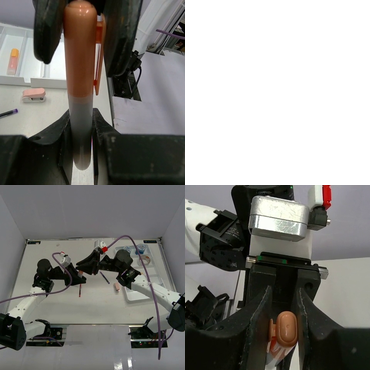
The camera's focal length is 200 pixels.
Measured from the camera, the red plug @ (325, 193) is 14.5 cm away.
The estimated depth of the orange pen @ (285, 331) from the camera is 11.9 cm.
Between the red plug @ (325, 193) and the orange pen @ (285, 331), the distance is 10.4 cm.
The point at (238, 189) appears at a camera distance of 20.6 cm.
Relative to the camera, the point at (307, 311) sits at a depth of 9.9 cm.
